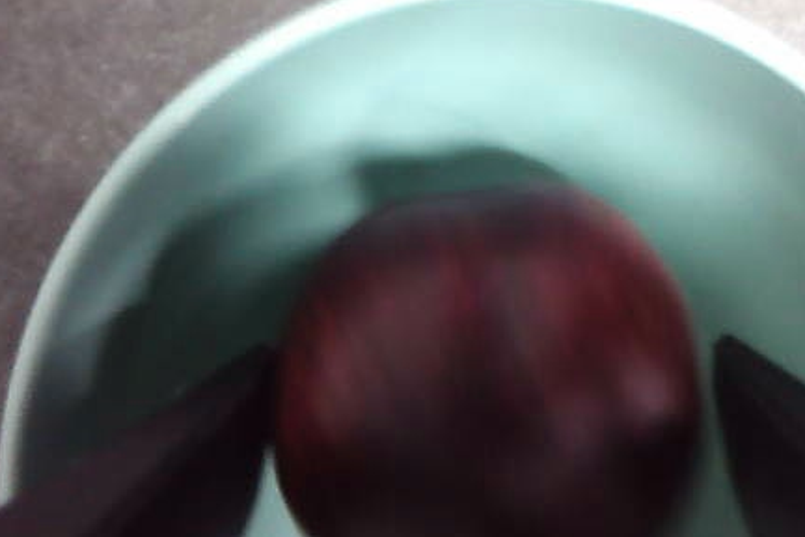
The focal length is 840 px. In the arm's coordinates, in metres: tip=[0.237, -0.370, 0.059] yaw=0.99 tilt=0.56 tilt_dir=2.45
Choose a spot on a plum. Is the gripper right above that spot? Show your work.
Plum: pixel (489, 388)
Going straight down, the gripper lands at: (505, 365)
Offset right in the picture ≈ -0.004 m
Offset up in the picture ≈ -0.001 m
Picture right, in the arm's axes = (cos(yaw), sin(yaw)) = (cos(0.99), sin(0.99)) = (0.549, 0.836)
Picture up, in the arm's axes = (-sin(yaw), cos(yaw)) = (-0.836, 0.549)
Move = offset right × picture right + offset up × picture up = -0.004 × (0.549, 0.836) + (-0.001) × (-0.836, 0.549) = (-0.001, -0.004) m
Target = tip + move = (0.237, -0.370) + (-0.001, -0.004) = (0.236, -0.374) m
Distance to move = √((-0.001)² + (-0.004)²) = 0.004 m
Lined up (within 0.02 m)? 0.004 < 0.02, so yes
